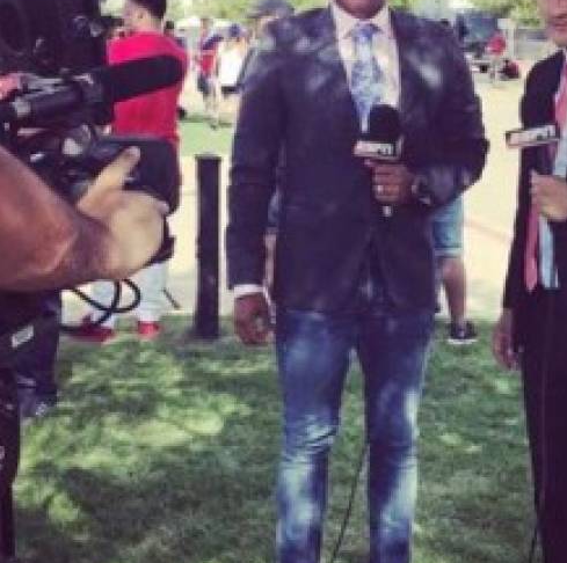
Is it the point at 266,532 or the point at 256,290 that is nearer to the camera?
the point at 256,290

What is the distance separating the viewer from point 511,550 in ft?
13.1

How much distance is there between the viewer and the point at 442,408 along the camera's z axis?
549 centimetres

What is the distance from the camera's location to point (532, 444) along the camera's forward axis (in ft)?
10.5

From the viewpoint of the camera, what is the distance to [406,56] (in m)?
3.28

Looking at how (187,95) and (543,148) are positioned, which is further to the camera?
(187,95)

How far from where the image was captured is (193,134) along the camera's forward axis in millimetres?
18518

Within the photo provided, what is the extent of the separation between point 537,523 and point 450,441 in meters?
1.90

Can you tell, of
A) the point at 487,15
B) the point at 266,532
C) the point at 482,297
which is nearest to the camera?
the point at 266,532

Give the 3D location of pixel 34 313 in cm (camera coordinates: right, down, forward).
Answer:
(-42, 5, 190)

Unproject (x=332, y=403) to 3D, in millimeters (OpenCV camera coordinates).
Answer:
(144, 357, 3248)

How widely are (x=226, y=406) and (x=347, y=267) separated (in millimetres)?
2525

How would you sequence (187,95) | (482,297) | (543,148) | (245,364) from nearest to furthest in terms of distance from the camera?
(543,148)
(245,364)
(482,297)
(187,95)

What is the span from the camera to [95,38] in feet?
8.25

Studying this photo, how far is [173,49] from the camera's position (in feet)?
21.7

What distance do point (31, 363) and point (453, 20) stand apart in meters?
46.6

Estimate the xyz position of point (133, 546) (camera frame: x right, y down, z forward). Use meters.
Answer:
(-0.53, 0.94, 4.06)

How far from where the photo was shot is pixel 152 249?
184cm

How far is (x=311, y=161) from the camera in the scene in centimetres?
320

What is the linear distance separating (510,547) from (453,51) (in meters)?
1.82

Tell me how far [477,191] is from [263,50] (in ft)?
33.0

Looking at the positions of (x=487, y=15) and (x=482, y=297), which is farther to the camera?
(x=487, y=15)

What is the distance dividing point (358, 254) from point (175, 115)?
3.92m
